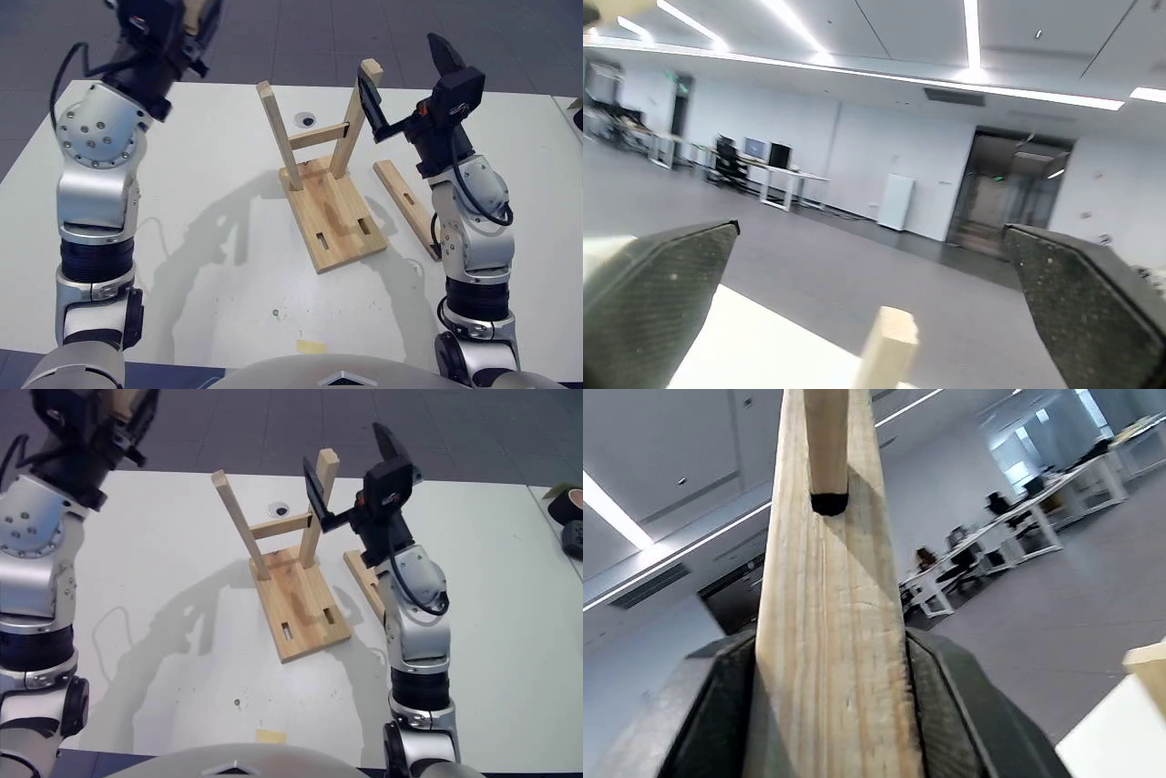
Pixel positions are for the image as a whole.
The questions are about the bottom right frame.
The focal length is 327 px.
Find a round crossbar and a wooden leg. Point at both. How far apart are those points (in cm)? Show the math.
Round crossbar: pixel (826, 423), depth ≈ 9.1 cm
Wooden leg: pixel (829, 682), depth ≈ 8.4 cm
Gap across the image ≈ 7.0 cm
Depth gap = 9.1 − 8.4 = 0.7 cm
Distance = √(gap across the image² + depth gap²) = √(7.0² + 0.7²) = 7.0 cm
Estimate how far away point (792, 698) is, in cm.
8.1
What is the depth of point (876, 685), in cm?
8.3
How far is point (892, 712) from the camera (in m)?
0.08
